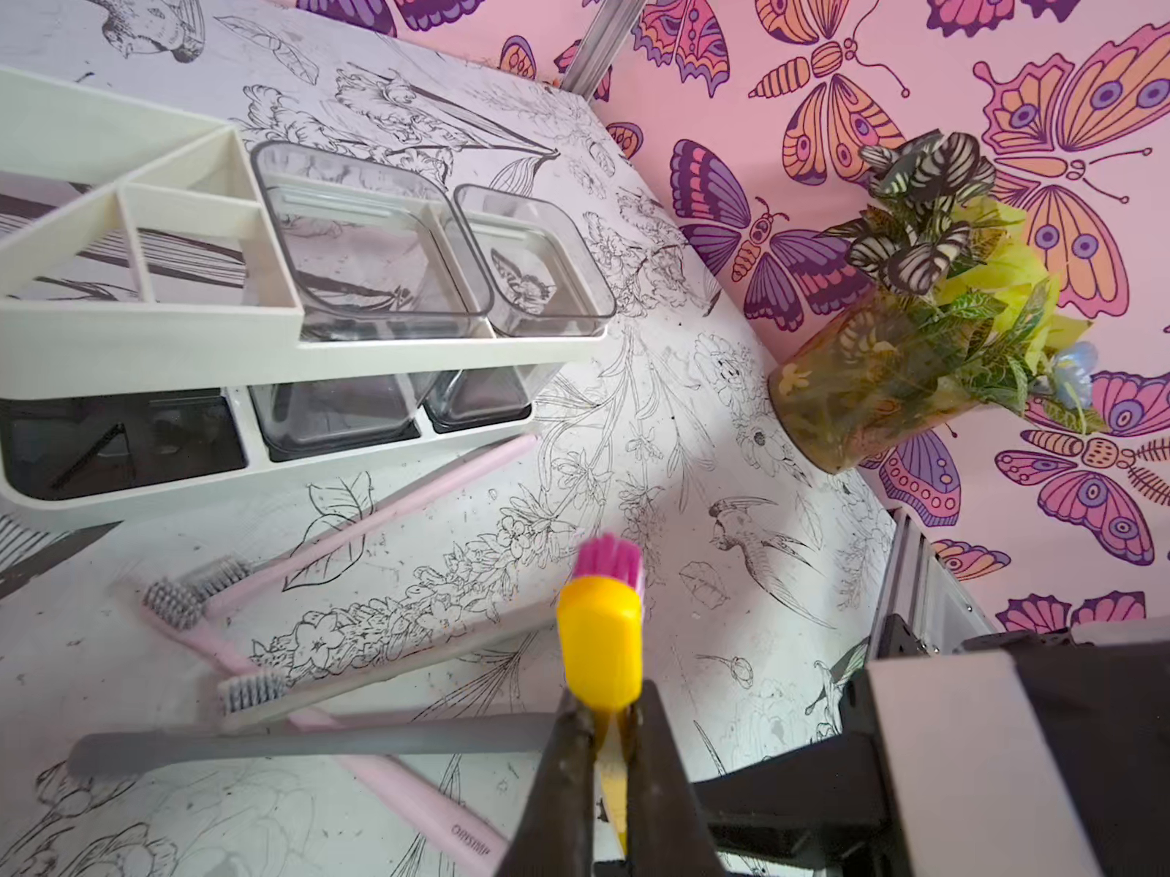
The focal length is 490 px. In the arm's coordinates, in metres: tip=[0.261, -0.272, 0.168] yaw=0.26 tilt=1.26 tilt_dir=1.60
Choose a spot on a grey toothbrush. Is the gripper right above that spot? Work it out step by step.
Grey toothbrush: pixel (131, 753)
Where the gripper would land: (389, 798)
Gap right in the image ≈ -0.082 m
Gap up in the image ≈ 0.007 m
Image right, in the arm's axes = (cos(yaw), sin(yaw)) = (cos(0.26), sin(0.26)) = (0.966, 0.257)
Image up, in the arm's axes = (-sin(yaw), cos(yaw)) = (-0.257, 0.966)
Move = gap right × image right + gap up × image up = -0.082 × (0.966, 0.257) + 0.007 × (-0.257, 0.966) = (-0.081, -0.014) m
New position = tip + move = (0.261, -0.272) + (-0.081, -0.014) = (0.180, -0.286) m
Distance to move = √((-0.081)² + (-0.014)²) = 0.082 m
Lined up (within 0.02 m)? 0.082 ≥ 0.02, so no
